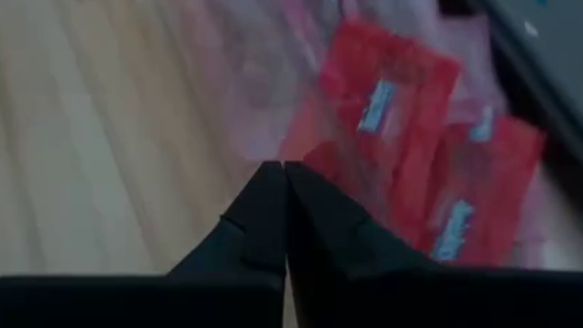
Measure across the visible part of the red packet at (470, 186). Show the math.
Real size ≈ 3.8 cm
Endpoints: (431, 175), (522, 202)
Size in pixels = √((522 - 431)² + (202 - 175)²) = 95 px
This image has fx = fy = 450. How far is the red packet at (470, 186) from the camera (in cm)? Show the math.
Distance = focal length × real size / size in pixels = 450 × 3.8 / 95 = 18.0 cm
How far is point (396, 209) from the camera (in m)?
0.159
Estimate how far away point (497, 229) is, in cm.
16.6
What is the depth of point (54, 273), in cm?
15.6
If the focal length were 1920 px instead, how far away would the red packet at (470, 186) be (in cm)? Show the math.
Distance = focal length × real size / size in pixels = 1920 × 3.8 / 95 = 76.8 cm
